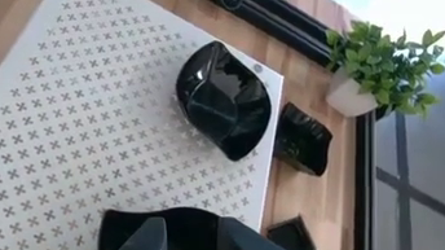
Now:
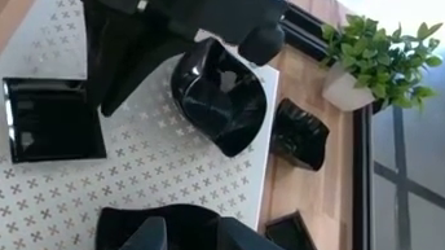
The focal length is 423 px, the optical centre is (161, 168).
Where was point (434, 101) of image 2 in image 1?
[437, 108]
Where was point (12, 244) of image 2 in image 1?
[15, 244]
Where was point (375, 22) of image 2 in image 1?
[380, 28]
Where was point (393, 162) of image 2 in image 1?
[395, 168]
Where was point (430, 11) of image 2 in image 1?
[434, 17]
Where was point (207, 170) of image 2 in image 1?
[211, 173]
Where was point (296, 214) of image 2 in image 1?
[298, 218]
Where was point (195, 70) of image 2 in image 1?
[200, 74]
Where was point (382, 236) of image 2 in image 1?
[383, 242]
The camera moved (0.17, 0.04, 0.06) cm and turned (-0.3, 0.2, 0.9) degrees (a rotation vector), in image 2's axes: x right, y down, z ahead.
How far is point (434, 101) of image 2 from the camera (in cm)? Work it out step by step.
In image 1: (437, 108)
Lens distortion: small
Corrected for the turn = (437, 108) rotated by (0.3, -0.2, -0.9) degrees = (434, 102)
Parallax in y = 102 - 101 = 1 px, too small to triangulate
Estimated depth: about 250.8 cm
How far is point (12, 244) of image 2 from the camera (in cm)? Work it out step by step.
In image 1: (15, 244)
Lens distortion: small
Corrected for the turn = (15, 244) rotated by (0.3, -0.2, -0.9) degrees = (15, 244)
Parallax in x = 15 - 12 = 3 px, too small to triangulate
Estimated depth: about 25.6 cm
